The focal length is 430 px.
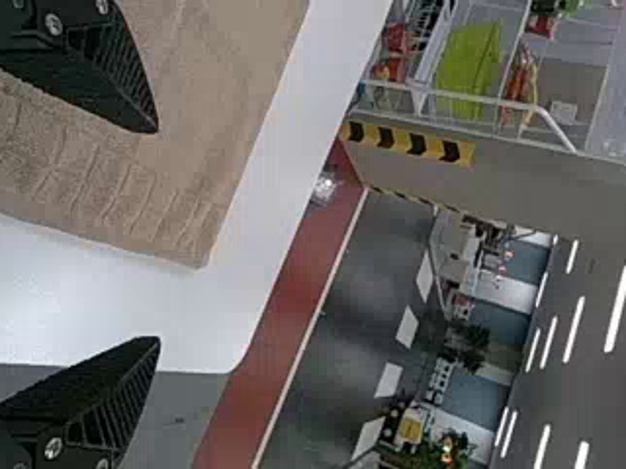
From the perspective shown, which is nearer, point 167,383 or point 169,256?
point 169,256

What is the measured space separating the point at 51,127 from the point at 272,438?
3.226m

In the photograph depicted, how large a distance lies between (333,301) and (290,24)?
3098 millimetres

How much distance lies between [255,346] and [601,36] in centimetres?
243.2

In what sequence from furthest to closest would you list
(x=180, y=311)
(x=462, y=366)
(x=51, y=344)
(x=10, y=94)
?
(x=462, y=366), (x=180, y=311), (x=51, y=344), (x=10, y=94)

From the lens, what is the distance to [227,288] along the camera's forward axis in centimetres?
51.8

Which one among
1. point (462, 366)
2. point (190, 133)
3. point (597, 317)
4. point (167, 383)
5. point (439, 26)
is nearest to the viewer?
point (190, 133)

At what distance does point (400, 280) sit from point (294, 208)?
5108 mm

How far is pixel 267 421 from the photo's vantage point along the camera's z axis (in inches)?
114.30

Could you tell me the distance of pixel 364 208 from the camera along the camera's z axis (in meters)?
3.508

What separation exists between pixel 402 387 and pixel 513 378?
608.9 cm

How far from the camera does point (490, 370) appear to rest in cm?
1298.0

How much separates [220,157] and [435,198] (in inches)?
105.16

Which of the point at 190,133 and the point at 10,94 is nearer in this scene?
the point at 10,94

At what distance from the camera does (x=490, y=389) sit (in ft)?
42.282

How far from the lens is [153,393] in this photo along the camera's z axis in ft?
5.629

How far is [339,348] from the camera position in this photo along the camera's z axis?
397.0 centimetres

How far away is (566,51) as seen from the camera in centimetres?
220.8

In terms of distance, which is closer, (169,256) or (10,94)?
(10,94)

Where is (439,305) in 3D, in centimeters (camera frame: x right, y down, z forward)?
(297.7, 168.3, 993.5)

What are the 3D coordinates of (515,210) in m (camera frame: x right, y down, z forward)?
(1.247, -0.151, 2.571)

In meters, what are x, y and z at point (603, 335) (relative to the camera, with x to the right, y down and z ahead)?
(4.215, 1.463, 5.997)

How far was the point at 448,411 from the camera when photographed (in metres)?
13.062
